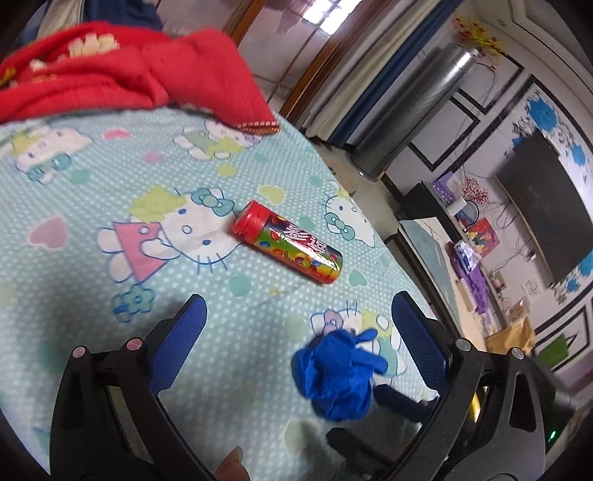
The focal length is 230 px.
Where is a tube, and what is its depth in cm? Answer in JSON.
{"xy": [287, 248], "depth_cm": 18.3}
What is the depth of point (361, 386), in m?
0.13
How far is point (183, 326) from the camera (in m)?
0.09
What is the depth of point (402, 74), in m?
1.60
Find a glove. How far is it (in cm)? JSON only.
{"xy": [335, 374], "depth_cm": 13.7}
